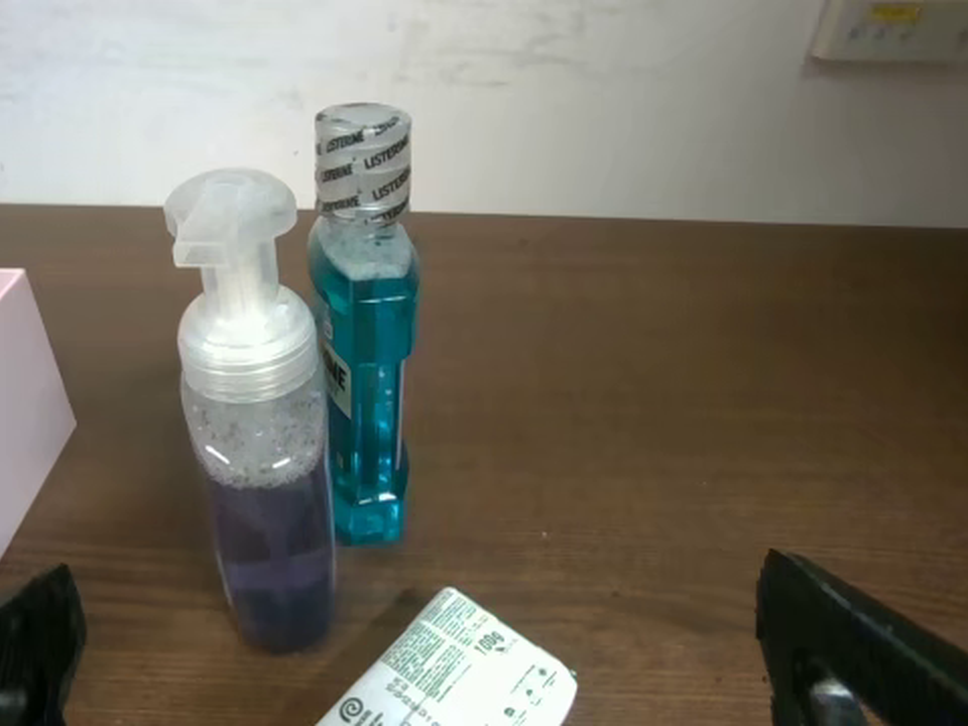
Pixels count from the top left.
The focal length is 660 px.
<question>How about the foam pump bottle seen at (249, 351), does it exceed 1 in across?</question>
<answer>Yes</answer>
